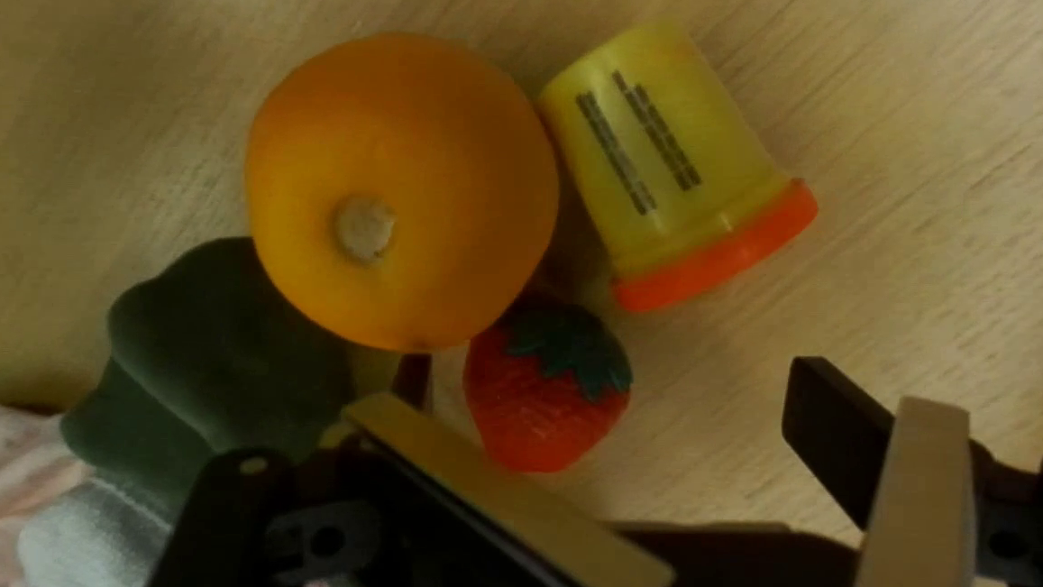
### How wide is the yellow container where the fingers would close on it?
37 mm

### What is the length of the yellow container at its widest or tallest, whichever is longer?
54 mm

